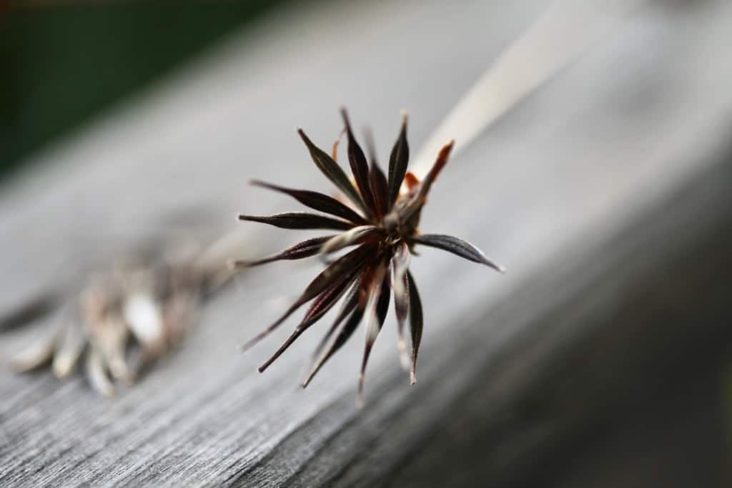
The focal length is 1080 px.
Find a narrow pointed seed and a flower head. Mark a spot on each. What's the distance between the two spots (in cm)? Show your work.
Narrow pointed seed: at (374, 318), depth ≈ 6.6 cm
Flower head: at (372, 248), depth ≈ 6.9 cm
Difference in the image plane ≈ 0.4 cm
Depth difference = 6.9 - 6.6 = 0.3 cm
Straight-line distance = √(difference in the image plane² + depth difference²) = √(0.4² + 0.3²) = 0.5 cm
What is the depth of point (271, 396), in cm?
7.8
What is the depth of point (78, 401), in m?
0.079
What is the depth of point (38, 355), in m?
0.085
